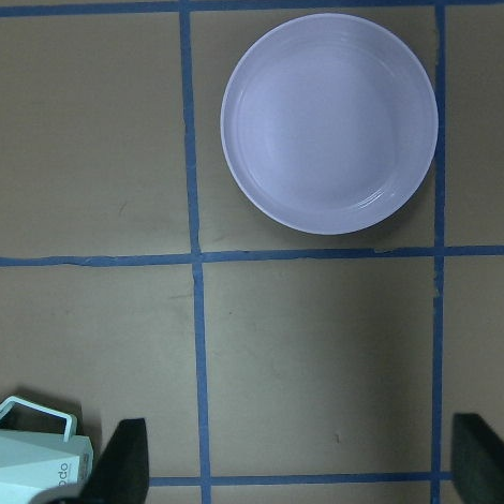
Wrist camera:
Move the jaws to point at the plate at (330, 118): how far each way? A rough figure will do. right by 5cm; up by 15cm
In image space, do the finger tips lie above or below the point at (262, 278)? below
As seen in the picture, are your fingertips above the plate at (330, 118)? no
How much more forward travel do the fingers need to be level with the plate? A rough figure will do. 34cm
